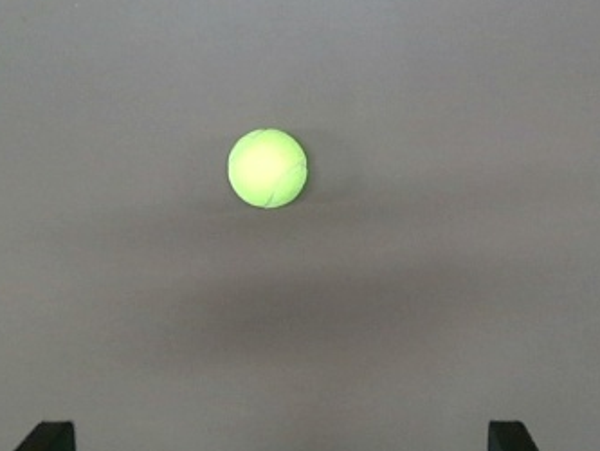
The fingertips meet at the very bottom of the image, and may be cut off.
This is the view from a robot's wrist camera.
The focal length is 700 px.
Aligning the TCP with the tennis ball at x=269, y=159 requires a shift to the left.
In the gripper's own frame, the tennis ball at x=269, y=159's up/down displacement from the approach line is 0.034 m up.
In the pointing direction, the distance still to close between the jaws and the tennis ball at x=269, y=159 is 0.408 m.
